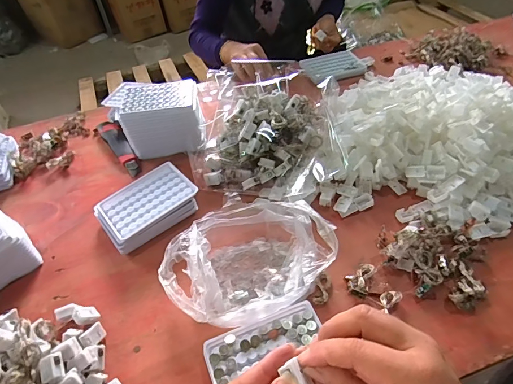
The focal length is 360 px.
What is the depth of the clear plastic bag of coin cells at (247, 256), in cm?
45.6
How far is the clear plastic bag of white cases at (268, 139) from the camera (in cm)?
57.5
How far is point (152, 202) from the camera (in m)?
0.524
